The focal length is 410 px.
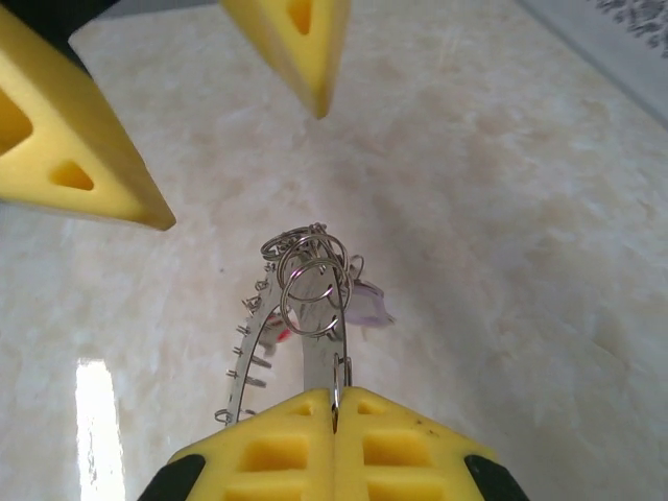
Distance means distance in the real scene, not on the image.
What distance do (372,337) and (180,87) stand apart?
1.211ft

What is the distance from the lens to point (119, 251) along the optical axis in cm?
35.2

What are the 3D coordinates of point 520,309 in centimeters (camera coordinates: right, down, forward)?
(15.5, 4.6, 34.1)

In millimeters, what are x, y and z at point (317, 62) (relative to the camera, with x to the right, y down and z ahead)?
(-3, -34, 73)

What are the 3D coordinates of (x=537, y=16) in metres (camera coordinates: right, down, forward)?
(0.305, -0.360, 0.612)

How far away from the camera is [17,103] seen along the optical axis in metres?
0.065

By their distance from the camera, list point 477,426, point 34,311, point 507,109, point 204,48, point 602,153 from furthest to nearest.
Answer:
point 204,48 → point 507,109 → point 602,153 → point 34,311 → point 477,426

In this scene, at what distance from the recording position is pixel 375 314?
0.332m

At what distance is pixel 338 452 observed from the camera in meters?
0.064

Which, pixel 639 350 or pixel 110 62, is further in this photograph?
pixel 110 62

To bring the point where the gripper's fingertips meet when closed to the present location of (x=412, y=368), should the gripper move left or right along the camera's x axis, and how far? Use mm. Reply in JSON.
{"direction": "right", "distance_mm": 59}

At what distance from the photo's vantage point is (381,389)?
0.300 m

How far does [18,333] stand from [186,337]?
0.127 meters

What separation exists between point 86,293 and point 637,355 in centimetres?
44.5

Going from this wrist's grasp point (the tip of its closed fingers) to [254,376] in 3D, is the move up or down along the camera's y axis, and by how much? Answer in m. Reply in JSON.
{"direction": "down", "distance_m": 0.054}

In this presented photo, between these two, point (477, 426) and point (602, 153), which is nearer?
point (477, 426)

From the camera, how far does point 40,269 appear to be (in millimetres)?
339

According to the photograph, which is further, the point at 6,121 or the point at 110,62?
the point at 110,62

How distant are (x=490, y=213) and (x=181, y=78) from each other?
384 mm

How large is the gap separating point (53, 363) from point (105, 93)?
317 millimetres

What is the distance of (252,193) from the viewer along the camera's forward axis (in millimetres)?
394

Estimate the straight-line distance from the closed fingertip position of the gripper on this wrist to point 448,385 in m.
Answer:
0.235

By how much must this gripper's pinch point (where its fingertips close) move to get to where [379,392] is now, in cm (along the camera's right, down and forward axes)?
(3.2, 6.5, 20.6)

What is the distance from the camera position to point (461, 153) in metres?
0.438

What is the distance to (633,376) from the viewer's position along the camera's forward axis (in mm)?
315

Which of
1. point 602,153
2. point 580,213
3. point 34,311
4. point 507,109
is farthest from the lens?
point 507,109

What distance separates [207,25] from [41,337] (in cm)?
44.9
